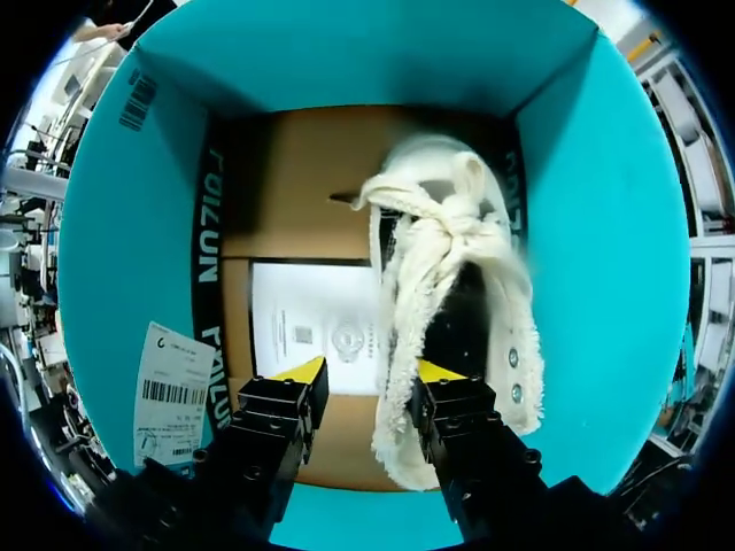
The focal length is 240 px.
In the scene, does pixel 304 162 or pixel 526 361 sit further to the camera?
pixel 304 162

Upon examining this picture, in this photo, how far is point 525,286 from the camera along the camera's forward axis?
0.10 m

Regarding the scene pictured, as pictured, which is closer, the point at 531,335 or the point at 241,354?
the point at 531,335

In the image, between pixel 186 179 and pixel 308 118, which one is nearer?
pixel 186 179

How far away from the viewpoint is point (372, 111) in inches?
7.01

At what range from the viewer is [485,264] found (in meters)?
0.10

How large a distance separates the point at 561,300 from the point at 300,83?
0.775 feet

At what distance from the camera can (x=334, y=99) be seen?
6.54 inches

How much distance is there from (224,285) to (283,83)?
178mm

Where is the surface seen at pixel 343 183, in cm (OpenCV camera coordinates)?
(-2.0, -7.1, 18.3)

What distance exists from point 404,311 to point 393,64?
0.16m

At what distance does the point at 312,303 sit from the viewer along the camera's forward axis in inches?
7.40

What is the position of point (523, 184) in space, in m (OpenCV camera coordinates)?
(0.116, -0.067, 0.149)

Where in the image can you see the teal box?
(115,241)

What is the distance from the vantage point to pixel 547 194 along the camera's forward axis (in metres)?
0.12

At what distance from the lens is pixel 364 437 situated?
189mm

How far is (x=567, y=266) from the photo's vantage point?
108mm

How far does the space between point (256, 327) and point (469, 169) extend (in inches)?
7.74
